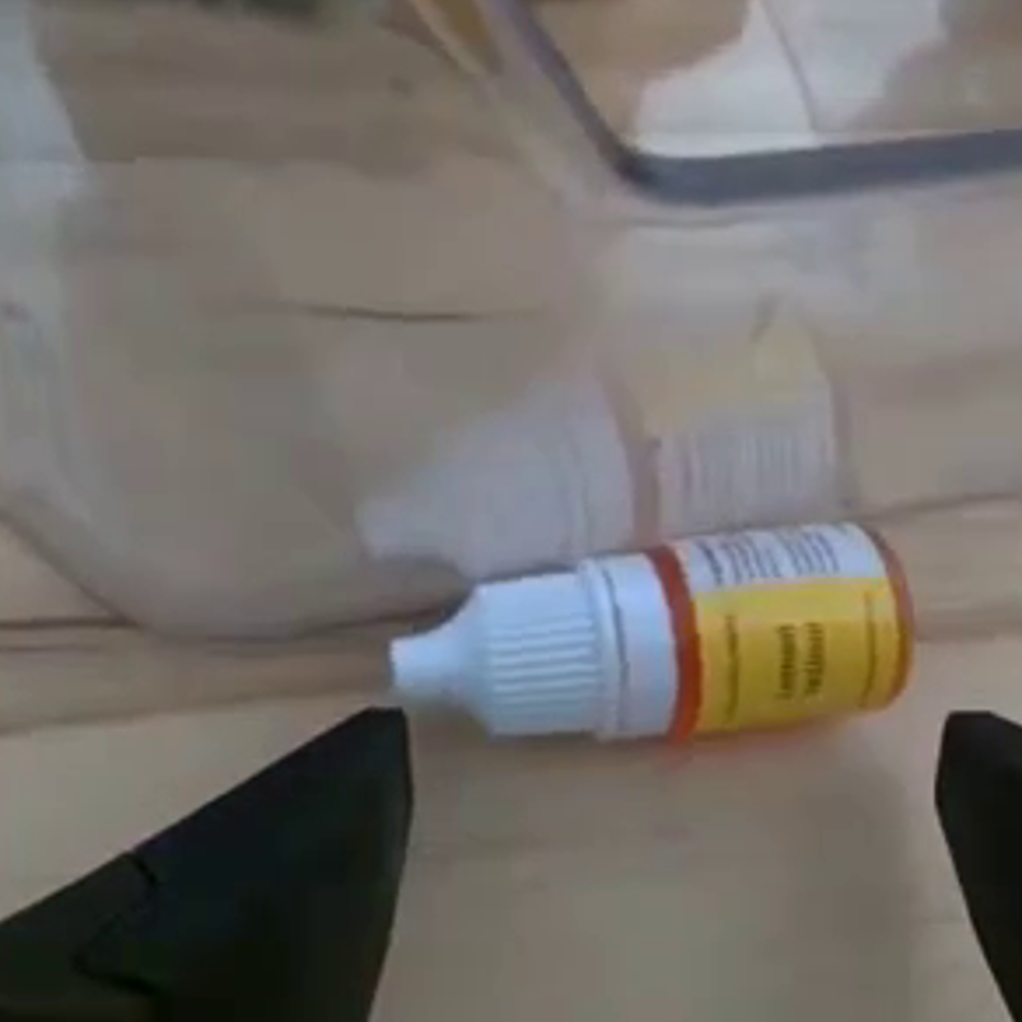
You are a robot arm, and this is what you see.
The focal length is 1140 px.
what length is the white cap at (512, 663)
(in m) No need to be exact.
~0.02 meters.
